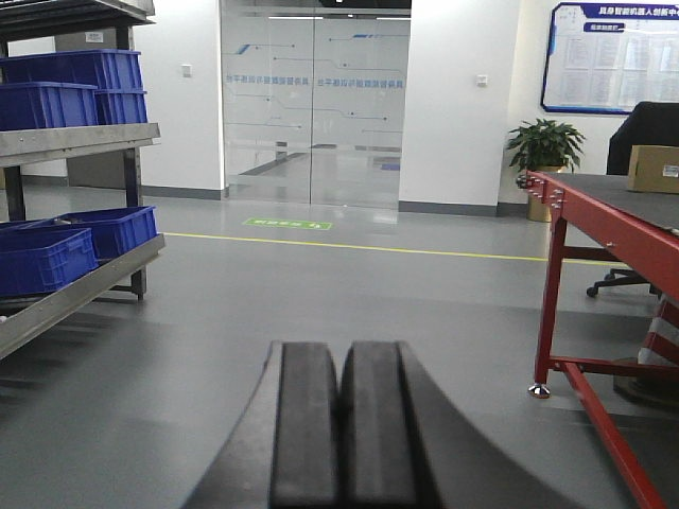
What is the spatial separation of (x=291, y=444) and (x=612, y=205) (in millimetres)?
1596

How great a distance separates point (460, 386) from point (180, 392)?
1028mm

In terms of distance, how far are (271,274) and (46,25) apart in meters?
1.682

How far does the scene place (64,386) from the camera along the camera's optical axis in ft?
6.179

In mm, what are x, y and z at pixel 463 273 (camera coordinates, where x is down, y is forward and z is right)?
(212, 3326, 784)

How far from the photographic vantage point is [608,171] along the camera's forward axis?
3.156 m

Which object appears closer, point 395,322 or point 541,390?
point 541,390

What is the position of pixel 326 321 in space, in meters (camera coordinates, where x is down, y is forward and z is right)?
(0.396, 2.509, -0.066)

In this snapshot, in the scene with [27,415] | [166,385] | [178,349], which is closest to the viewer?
[27,415]

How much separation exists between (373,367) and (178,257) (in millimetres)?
3497

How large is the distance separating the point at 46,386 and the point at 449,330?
167.6 cm

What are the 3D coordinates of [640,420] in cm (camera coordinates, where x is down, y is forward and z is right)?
(61.3, 178.6, 101.8)

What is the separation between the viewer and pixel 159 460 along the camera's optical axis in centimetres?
152.0

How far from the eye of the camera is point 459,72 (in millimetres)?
4830

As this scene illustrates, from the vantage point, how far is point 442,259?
359.3 cm

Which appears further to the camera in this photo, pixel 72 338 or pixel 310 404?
pixel 72 338

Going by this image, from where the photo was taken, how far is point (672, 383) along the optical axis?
1.920m

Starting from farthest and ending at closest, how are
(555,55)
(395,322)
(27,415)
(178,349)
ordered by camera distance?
(555,55)
(395,322)
(178,349)
(27,415)

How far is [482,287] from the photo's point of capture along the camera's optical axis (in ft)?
10.020

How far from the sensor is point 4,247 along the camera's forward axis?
2.042 metres

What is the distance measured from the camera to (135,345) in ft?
7.247

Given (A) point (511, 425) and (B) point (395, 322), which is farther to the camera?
(B) point (395, 322)

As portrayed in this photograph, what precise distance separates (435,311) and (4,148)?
198.1cm
